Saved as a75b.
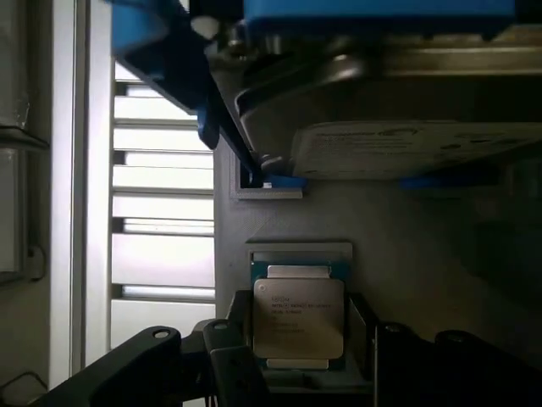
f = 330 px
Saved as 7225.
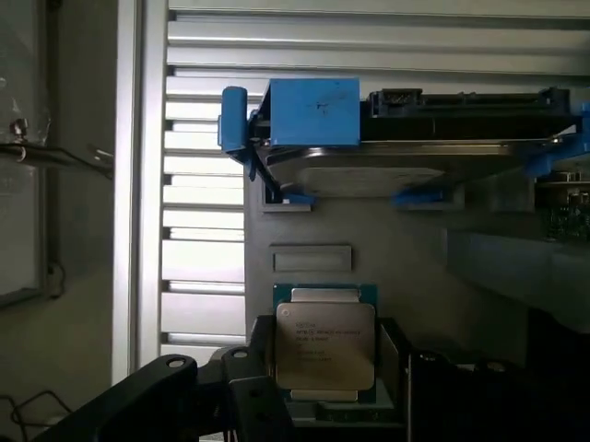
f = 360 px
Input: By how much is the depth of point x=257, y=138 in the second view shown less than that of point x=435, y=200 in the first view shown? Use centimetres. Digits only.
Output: 7.3
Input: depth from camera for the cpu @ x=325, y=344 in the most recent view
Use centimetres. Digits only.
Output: 14.0
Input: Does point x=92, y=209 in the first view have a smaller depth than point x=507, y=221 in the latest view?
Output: Yes.
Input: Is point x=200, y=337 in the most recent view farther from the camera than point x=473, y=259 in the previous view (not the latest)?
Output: Yes.
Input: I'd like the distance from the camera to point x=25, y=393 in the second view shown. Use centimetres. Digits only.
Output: 111.9
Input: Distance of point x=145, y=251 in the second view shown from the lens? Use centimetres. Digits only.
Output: 27.1
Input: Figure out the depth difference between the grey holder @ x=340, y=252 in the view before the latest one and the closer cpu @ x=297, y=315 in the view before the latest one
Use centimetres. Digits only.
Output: 3.3
